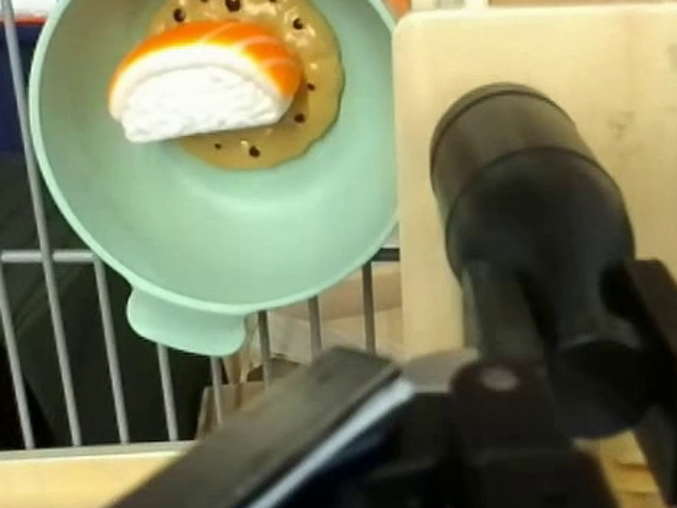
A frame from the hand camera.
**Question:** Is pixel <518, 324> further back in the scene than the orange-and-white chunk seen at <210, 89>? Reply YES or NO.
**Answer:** NO

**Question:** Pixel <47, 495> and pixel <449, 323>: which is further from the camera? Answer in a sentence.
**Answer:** Comparing pixel <47, 495> with pixel <449, 323>, the object at greater depth is pixel <47, 495>.

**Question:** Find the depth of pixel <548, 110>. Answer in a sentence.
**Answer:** In this image, the depth of pixel <548, 110> is roughly 21.5 centimetres.

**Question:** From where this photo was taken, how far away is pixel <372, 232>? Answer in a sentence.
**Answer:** In this image, the depth of pixel <372, 232> is roughly 32.9 centimetres.

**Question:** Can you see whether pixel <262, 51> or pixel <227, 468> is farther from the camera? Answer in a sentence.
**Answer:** Between pixel <262, 51> and pixel <227, 468>, the greater distance from the camera belongs to pixel <262, 51>.

